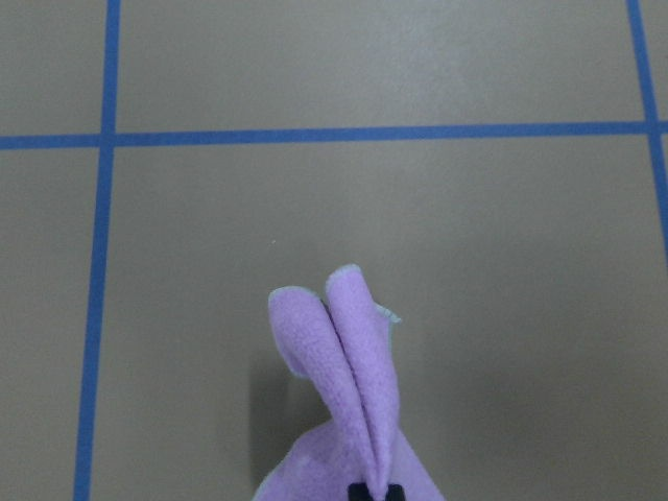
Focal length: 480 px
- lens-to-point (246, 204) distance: 13.1 in
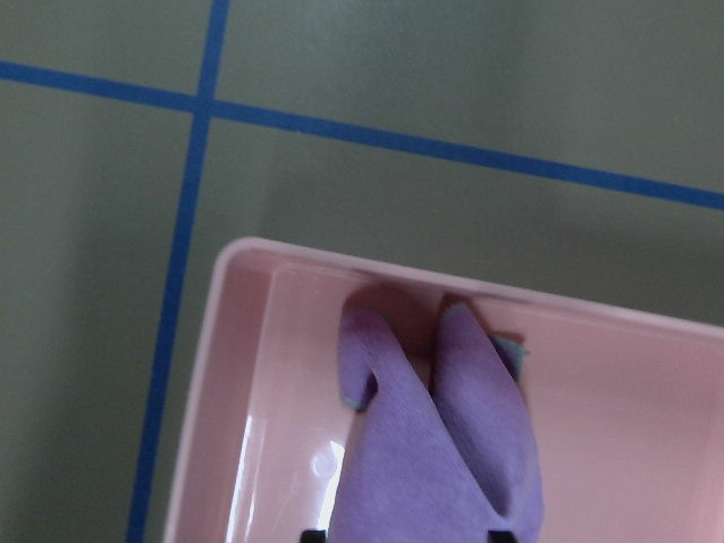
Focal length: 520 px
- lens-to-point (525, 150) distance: 12.4 in
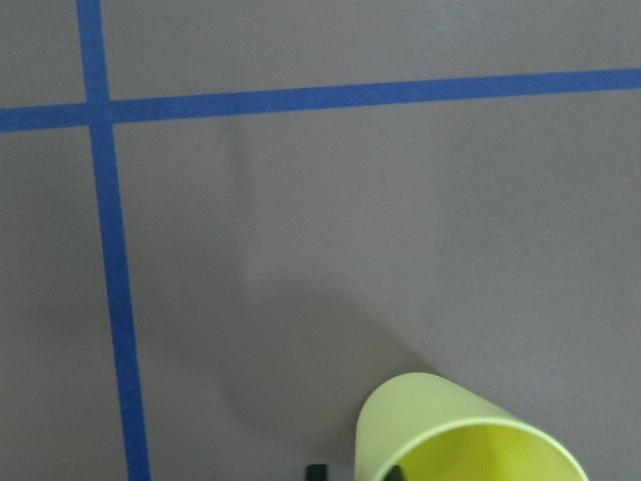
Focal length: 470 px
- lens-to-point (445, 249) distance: 8.9 in
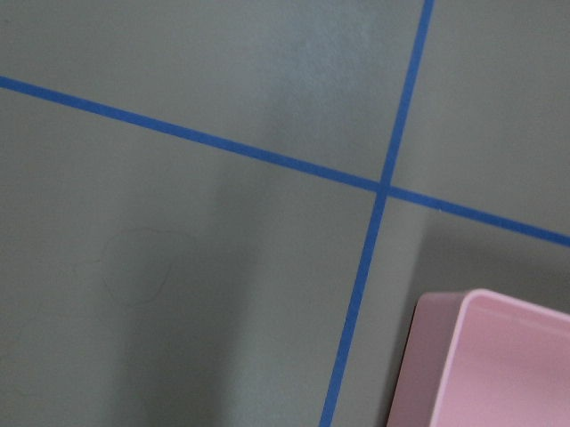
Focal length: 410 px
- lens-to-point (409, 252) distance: 15.0 in
